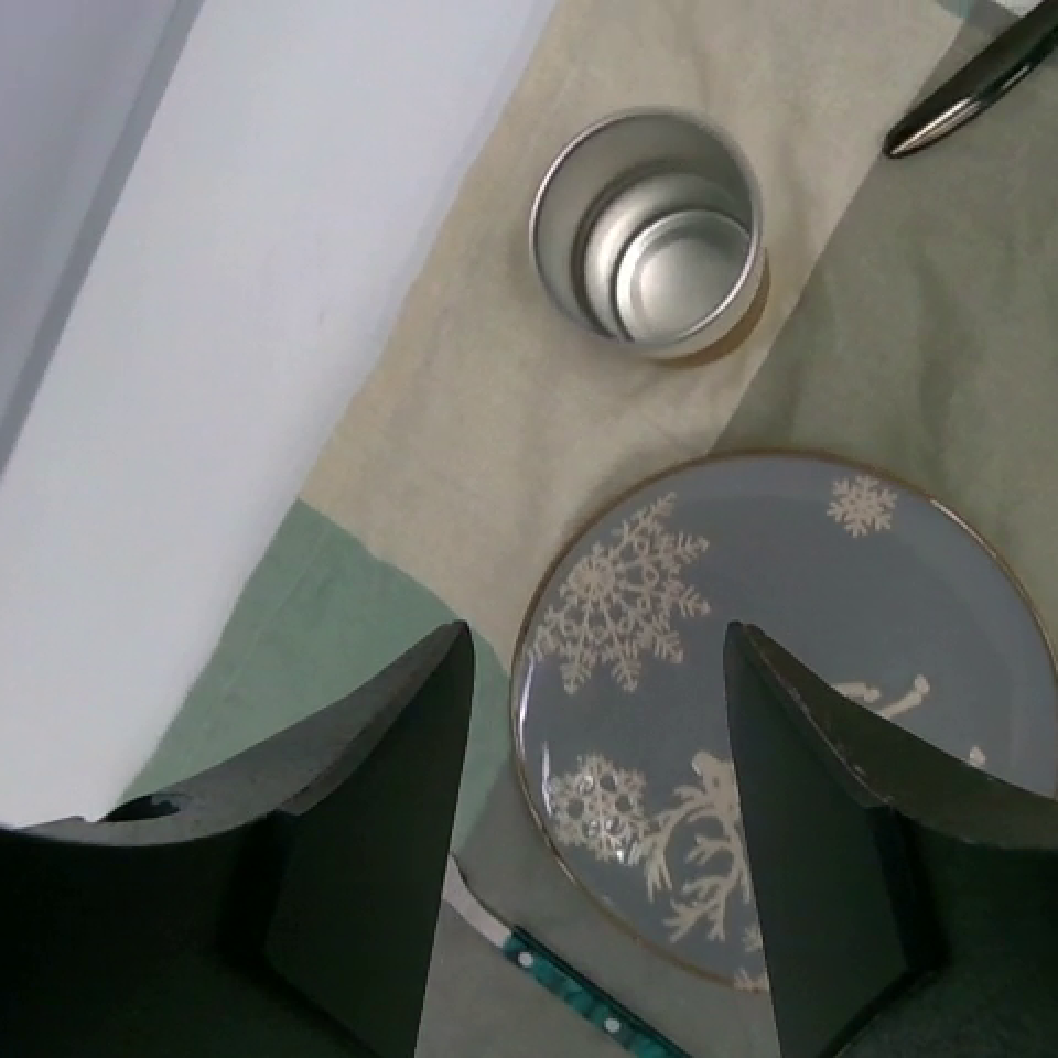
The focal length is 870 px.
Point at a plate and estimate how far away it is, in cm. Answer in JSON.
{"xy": [816, 549], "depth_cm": 33.6}
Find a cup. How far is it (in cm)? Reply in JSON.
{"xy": [646, 210], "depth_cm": 34.0}
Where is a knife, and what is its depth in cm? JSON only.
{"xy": [514, 942], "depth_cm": 38.7}
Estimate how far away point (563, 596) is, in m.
0.362
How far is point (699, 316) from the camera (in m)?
0.349
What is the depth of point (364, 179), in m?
0.399
